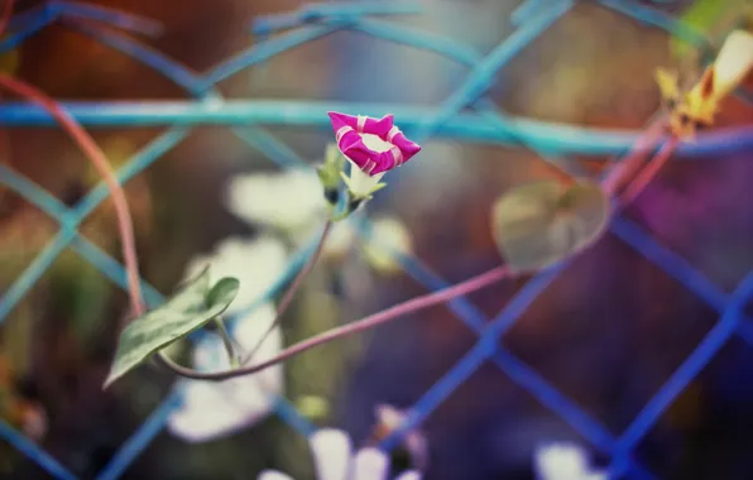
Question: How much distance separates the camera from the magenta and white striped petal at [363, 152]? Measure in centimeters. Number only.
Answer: 24.9

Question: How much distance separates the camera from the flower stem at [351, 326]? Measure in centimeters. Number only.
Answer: 28.3

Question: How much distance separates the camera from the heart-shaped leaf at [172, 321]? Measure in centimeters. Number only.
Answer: 27.1

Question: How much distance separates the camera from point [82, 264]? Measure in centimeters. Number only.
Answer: 32.7

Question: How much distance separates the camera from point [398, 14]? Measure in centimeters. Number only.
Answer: 32.8

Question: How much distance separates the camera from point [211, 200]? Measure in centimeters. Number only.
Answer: 32.9

